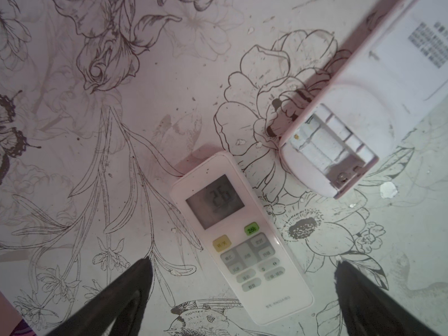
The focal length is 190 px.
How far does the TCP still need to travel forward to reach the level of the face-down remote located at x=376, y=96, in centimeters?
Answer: Roughly 5.3 centimeters.
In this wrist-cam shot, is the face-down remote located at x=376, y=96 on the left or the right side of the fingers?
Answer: I'm going with right.
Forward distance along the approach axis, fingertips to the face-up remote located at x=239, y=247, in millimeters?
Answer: Approximately 42 millimeters.
